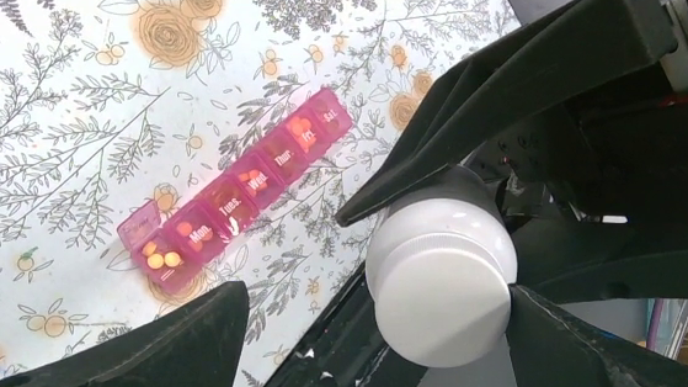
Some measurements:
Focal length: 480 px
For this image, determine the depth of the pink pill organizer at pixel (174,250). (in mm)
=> About 326 mm.
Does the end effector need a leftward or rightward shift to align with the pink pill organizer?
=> Left.
